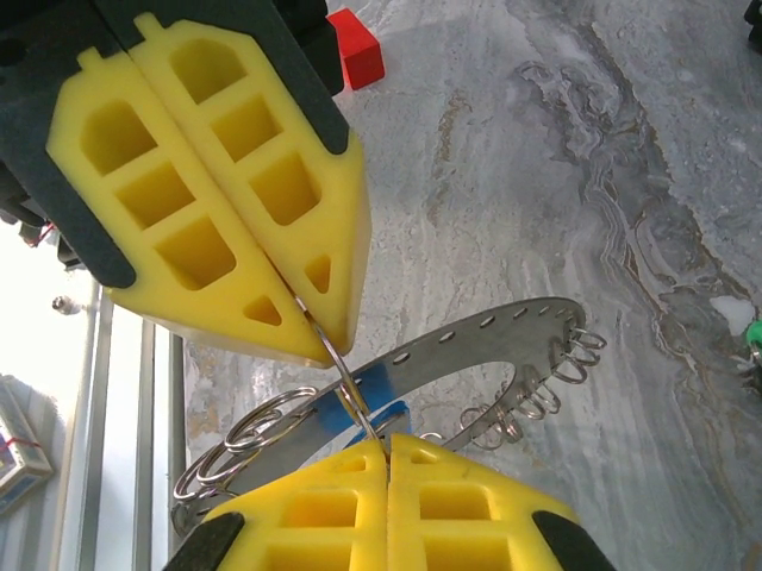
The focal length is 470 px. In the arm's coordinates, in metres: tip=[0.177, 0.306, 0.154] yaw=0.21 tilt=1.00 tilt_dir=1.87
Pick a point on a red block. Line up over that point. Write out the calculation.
Red block: pixel (358, 46)
Where the gripper would land: (430, 523)
Offset right in the image ≈ -0.030 m
Offset up in the image ≈ 0.312 m
Image right, in the arm's axes = (cos(yaw), sin(yaw)) = (cos(0.21), sin(0.21)) = (0.978, 0.208)
Image up, in the arm's axes = (-sin(yaw), cos(yaw)) = (-0.208, 0.978)
Move = offset right × image right + offset up × image up = -0.030 × (0.978, 0.208) + 0.312 × (-0.208, 0.978) = (-0.094, 0.299) m
Goal = tip + move = (0.177, 0.306) + (-0.094, 0.299) = (0.083, 0.605) m
Distance to move = √((-0.094)² + 0.299²) = 0.313 m
Lined up before the move (within 0.02 m)? 0.313 ≥ 0.02, so no
